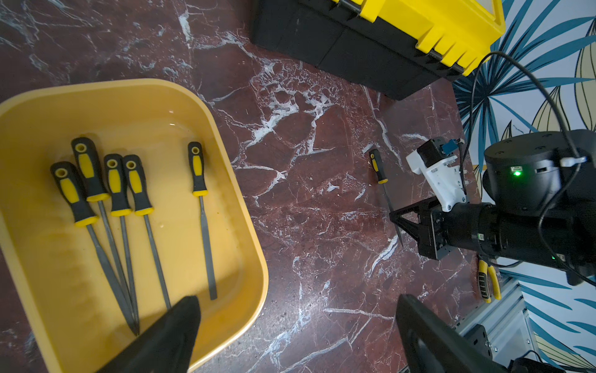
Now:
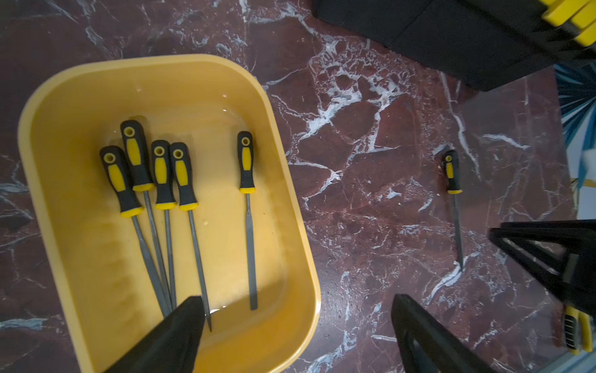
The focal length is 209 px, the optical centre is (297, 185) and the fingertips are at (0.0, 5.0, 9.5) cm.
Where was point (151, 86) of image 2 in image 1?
[101, 107]
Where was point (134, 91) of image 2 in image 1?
[84, 112]
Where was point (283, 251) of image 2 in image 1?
[238, 244]
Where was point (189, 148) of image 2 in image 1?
[142, 159]
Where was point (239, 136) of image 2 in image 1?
[189, 146]
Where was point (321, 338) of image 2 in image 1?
[277, 317]
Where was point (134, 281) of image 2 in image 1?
[92, 286]
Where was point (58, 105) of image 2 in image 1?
[9, 127]
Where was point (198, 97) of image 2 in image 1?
[147, 114]
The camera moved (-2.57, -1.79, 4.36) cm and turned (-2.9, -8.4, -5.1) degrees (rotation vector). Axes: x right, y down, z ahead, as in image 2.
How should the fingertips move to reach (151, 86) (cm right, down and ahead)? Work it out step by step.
Match in image 1: (101, 107)
Lens distortion: small
With the camera's turn undone = (101, 107) rotated by (2.9, 8.4, 5.1) degrees = (156, 90)
Parallax in x = 156 - 151 = 5 px, too small to triangulate
Depth: about 17.5 cm
Right of the camera: about -12.3 cm
Down from the camera: about -7.8 cm
Offset = (right, down, depth) - fingertips = (-12.3, -7.8, 17.5) - (0.0, 5.0, 9.5) = (-12.3, -12.8, 8.0) cm
Between the fingers? no
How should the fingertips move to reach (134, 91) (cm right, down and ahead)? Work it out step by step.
Match in image 1: (84, 112)
Lens distortion: small
With the camera's turn undone = (84, 112) rotated by (2.9, 8.4, 5.1) degrees = (142, 94)
Parallax in x = 142 - 134 = 8 px, too small to triangulate
Depth: about 17.4 cm
Right of the camera: about -13.6 cm
Down from the camera: about -7.3 cm
Offset = (right, down, depth) - fingertips = (-13.6, -7.3, 17.4) - (0.0, 5.0, 9.5) = (-13.6, -12.3, 7.9) cm
Between the fingers? no
